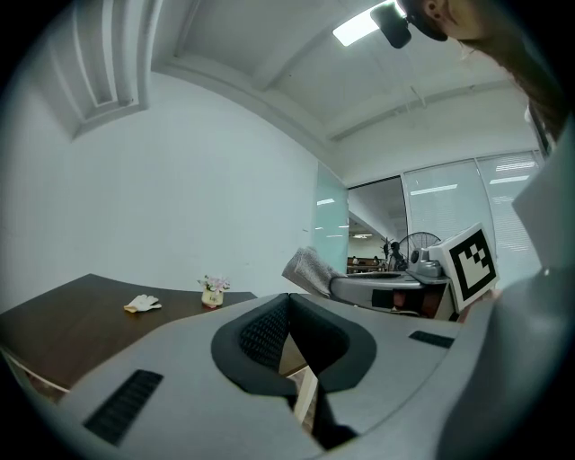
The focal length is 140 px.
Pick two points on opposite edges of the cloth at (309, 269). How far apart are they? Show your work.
Actual size ≈ 5.9 cm
Endpoints: (291, 258), (330, 282)
Size in the image = √((330 - 291)² + (282 - 258)²) = 46 px
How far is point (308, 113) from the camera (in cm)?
225.7
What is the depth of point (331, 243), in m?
1.972
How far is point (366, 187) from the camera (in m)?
2.380
